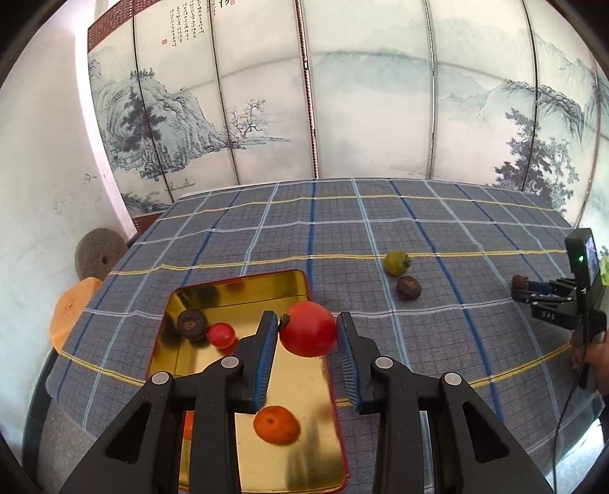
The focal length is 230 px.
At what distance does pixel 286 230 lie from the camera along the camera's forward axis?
441 millimetres

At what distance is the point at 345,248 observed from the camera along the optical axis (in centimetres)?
38.0

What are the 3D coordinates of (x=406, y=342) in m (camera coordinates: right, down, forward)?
(0.114, 0.097, 0.236)

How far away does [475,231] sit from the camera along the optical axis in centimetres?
38.5

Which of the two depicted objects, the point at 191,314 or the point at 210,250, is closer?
the point at 191,314

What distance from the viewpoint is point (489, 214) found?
42.9 centimetres

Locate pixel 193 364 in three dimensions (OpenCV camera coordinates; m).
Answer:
(-0.134, 0.129, 0.235)

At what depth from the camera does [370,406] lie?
0.06 meters

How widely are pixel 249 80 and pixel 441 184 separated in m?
0.89

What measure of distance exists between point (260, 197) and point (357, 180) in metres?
0.26

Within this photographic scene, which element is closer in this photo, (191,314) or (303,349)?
(303,349)

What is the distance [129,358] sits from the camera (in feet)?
0.78

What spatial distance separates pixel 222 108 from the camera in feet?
3.13

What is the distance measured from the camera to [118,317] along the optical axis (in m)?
0.30

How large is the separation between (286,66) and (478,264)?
928mm

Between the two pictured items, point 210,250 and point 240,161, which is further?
point 240,161

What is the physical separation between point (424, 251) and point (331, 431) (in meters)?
0.30

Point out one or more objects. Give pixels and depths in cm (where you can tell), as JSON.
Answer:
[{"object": "gold tin tray", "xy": [244, 293], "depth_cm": 28.9}, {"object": "painted folding screen", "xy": [343, 114], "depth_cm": 77.7}, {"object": "dark brown fruit", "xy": [192, 324], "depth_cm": 25.5}, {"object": "orange stool", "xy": [74, 304]}, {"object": "orange fruit", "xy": [277, 425], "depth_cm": 15.9}, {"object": "small red tomato", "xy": [221, 334], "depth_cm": 24.0}]
